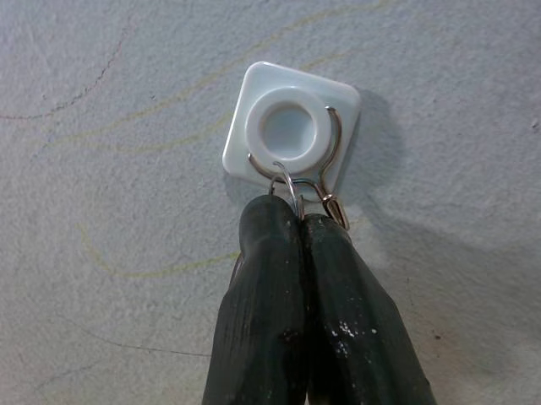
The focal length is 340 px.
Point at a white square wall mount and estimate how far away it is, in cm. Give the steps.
Position in the image: (281, 122)
Edges: (234, 115), (347, 146)
Size in pixels = sqrt((347 - 234)^2 + (146 - 115)^2) = 117 px
Physical size: about 4.2 cm
Depth = focal length * physical size / size in pixels = 340 * 4.2 / 117 = 12.2 cm
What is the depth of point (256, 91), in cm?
12.2
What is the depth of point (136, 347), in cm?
15.0
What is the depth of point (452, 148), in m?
0.121
